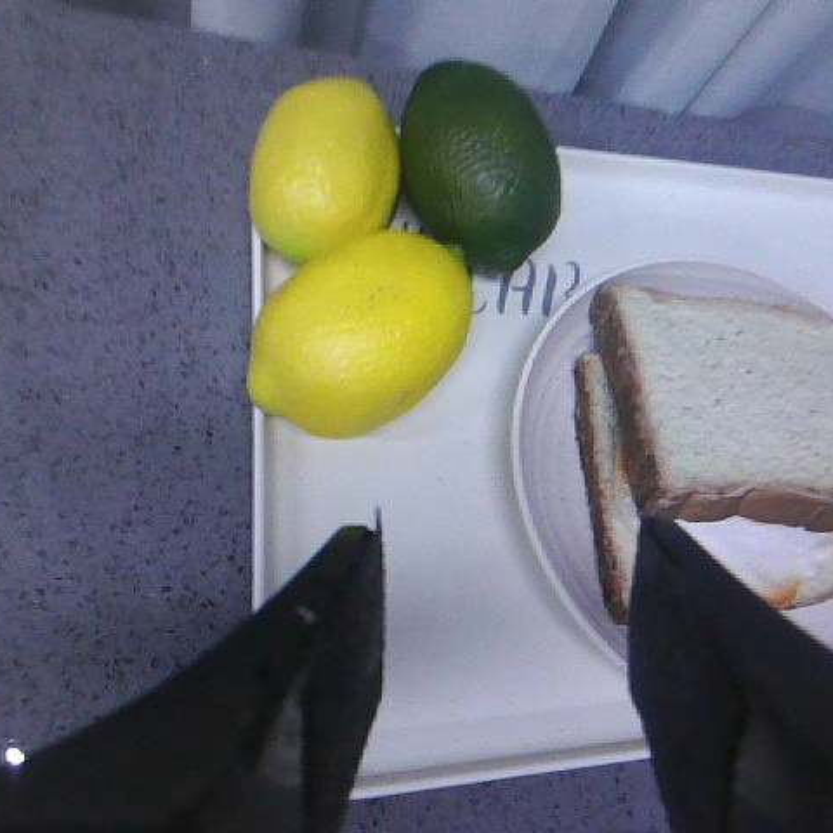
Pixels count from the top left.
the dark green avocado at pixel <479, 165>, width 7.6 centimeters
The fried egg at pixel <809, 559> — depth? 34.9 centimeters
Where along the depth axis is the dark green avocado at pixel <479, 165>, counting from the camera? 32.6 centimeters
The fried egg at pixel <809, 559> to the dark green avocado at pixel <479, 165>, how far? 20.7 centimeters
